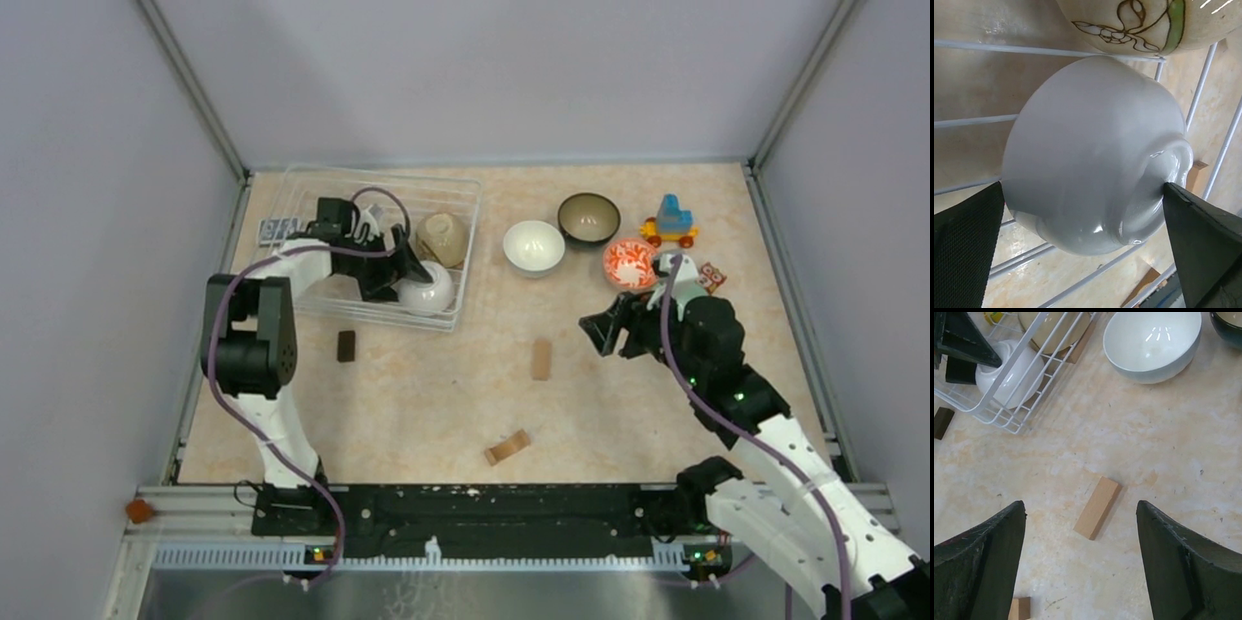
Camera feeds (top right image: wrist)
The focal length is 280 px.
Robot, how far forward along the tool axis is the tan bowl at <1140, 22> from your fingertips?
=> 0.025 m
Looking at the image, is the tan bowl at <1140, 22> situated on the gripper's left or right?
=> right
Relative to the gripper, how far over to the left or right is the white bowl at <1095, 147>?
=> right 0.005 m
